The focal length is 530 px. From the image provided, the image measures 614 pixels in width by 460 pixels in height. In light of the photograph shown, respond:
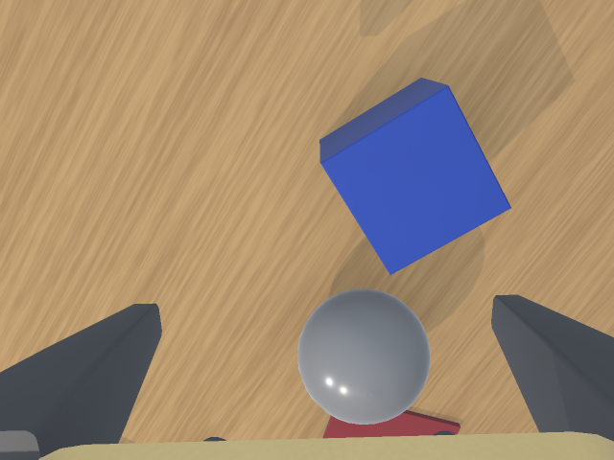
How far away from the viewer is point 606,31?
21.0 cm

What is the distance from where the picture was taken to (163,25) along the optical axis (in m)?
0.21

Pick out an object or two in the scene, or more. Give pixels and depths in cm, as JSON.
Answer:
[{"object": "cube", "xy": [413, 173], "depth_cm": 18.1}, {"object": "ball", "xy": [364, 356], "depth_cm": 20.0}]

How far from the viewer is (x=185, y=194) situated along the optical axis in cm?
23.6

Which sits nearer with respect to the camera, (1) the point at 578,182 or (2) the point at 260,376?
(1) the point at 578,182

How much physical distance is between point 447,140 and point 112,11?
140mm

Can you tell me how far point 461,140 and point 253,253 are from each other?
11.0 centimetres

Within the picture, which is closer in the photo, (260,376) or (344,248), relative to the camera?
(344,248)

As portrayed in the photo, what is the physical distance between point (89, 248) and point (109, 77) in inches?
3.04

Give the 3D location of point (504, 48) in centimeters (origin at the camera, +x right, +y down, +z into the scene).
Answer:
(8.0, -7.4, 21.3)

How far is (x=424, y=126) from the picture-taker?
0.575ft

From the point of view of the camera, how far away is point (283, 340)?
10.18 inches

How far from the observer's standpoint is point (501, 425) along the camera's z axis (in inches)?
10.75

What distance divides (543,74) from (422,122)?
7.8cm

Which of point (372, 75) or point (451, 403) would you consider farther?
point (451, 403)

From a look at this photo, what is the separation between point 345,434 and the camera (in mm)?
272

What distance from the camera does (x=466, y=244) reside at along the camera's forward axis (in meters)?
0.24

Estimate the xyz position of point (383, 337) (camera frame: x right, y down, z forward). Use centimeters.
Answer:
(2.9, 4.1, 20.3)
